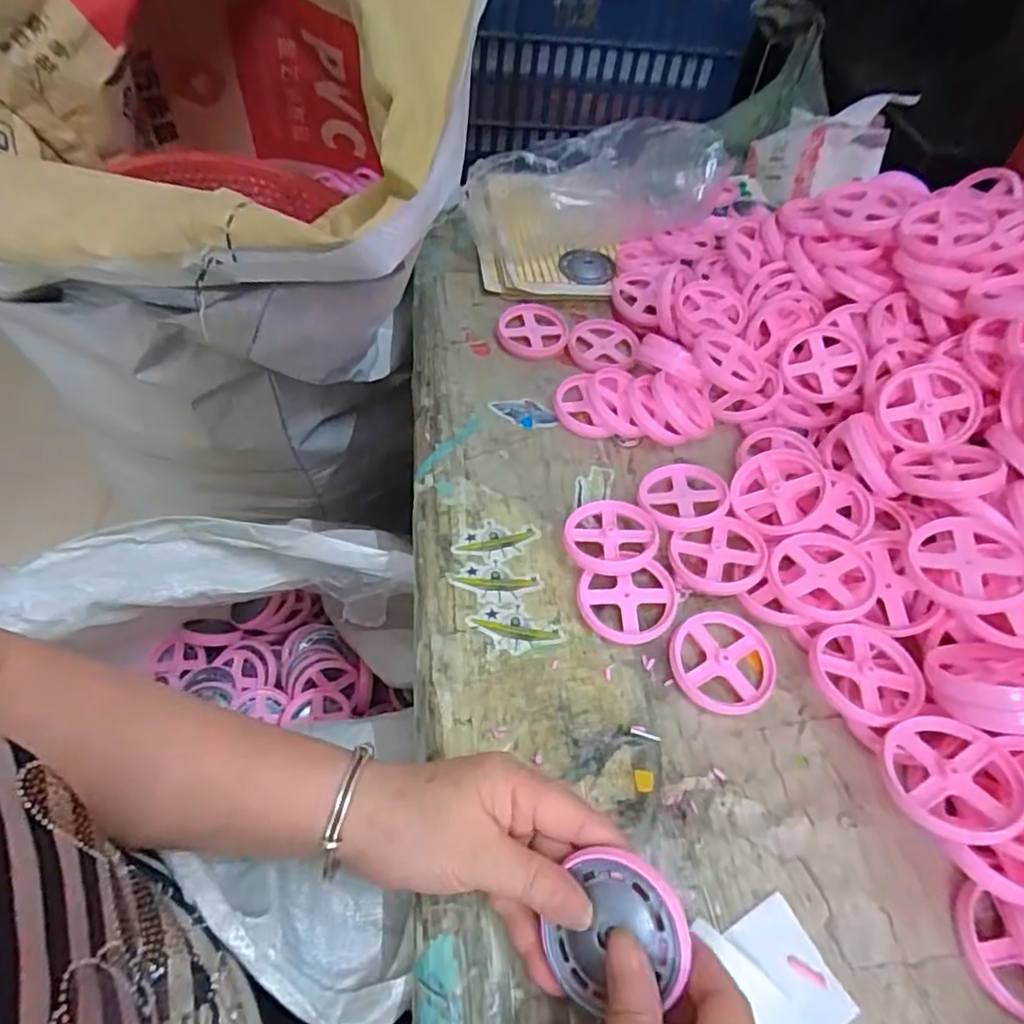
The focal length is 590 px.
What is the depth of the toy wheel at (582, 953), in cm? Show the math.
Edge pixels: (602, 845), (602, 1016)
Actual size ≈ 7.4 cm
Apparent size = 1016 - 845 = 171 px
Distance = focal length · actual size / apparent size = 590 · 7.4 / 171 = 25.5 cm
